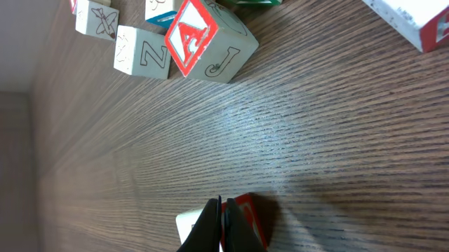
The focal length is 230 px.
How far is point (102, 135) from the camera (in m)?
0.270
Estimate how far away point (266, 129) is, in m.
0.115
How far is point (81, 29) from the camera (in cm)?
21.8
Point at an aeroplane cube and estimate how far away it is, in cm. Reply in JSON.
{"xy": [97, 17], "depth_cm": 21.4}
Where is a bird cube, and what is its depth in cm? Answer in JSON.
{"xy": [211, 42], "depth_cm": 9.8}
